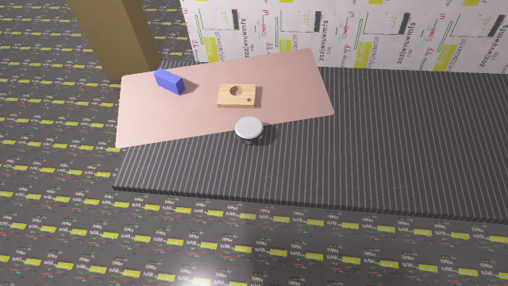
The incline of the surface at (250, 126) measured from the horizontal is 0°.
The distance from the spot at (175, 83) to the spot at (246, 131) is 11.8 inches.
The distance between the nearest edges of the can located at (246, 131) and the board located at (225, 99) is 2.3 inches.
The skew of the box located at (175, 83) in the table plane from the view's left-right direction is 33°.
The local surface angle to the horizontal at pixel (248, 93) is 0°.
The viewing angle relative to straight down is 35°.
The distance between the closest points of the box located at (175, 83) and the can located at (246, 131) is 9.8 inches.
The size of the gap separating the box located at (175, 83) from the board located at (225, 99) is 4.8 inches.
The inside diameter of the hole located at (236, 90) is 1.8 inches.
